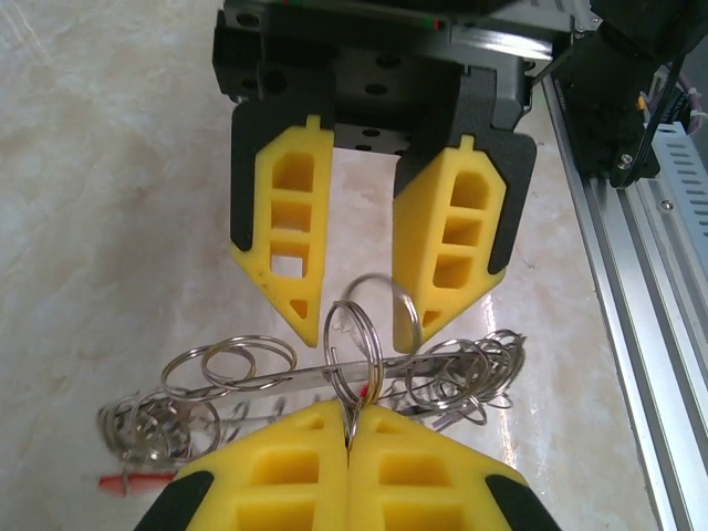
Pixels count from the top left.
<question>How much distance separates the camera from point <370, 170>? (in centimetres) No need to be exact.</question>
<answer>Somewhere near 37 cm.</answer>
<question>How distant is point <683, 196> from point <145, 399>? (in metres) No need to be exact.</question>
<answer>That's roughly 0.45 m.</answer>
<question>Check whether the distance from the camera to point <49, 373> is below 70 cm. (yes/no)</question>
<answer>yes</answer>
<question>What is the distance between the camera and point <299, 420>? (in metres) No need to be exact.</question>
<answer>0.08 m from the camera.</answer>
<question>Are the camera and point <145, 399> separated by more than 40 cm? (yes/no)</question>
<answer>no</answer>
